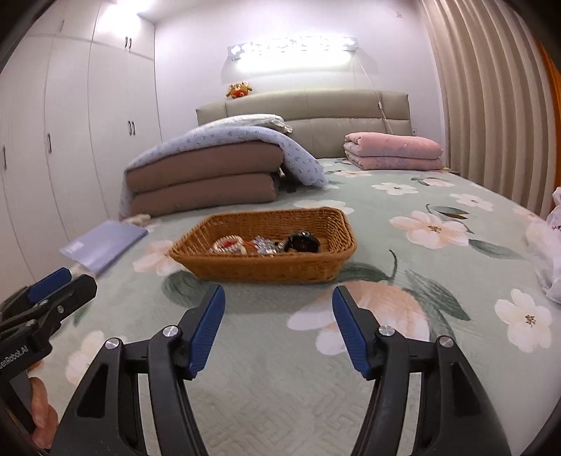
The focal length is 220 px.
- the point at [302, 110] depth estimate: 1.56 m
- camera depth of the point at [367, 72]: 1.48 m
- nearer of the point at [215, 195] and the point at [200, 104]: the point at [215, 195]
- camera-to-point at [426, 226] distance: 0.44 m
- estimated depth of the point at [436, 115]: 1.53 m
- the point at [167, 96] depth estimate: 1.69 m
